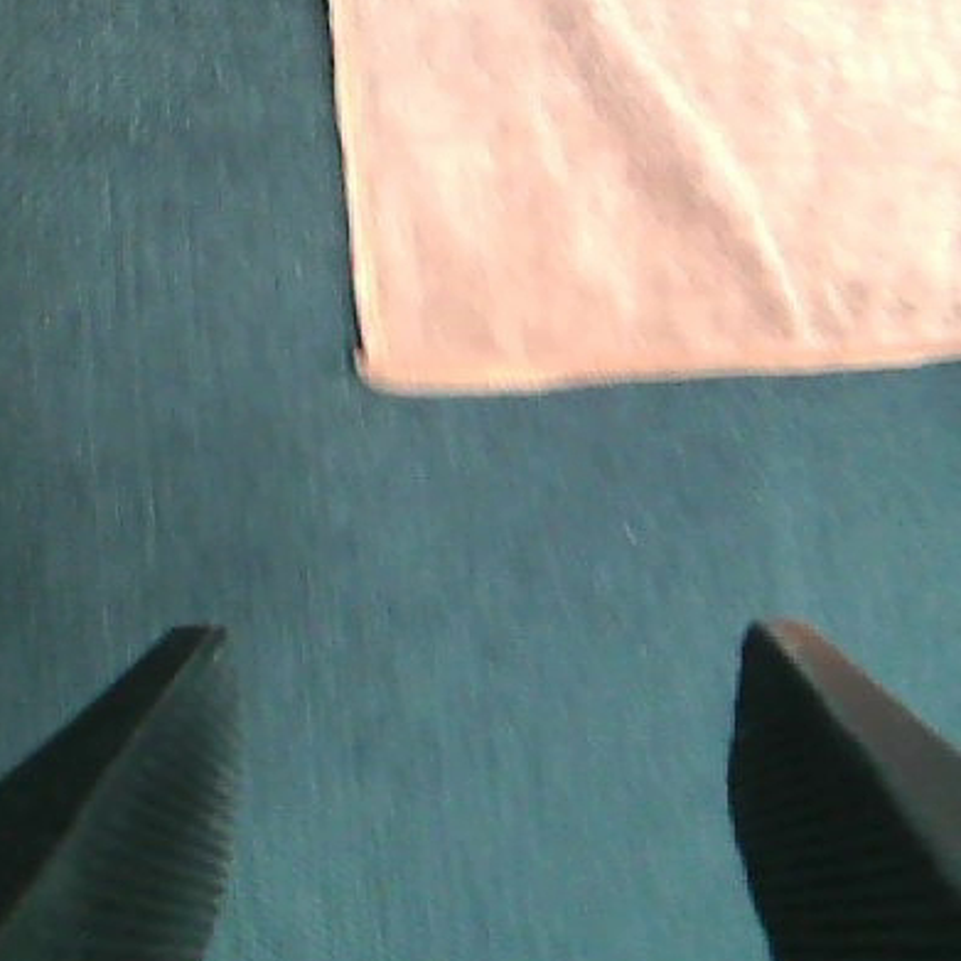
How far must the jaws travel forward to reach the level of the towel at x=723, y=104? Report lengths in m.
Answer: 0.227 metres.
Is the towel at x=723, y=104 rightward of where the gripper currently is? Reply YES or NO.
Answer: YES.
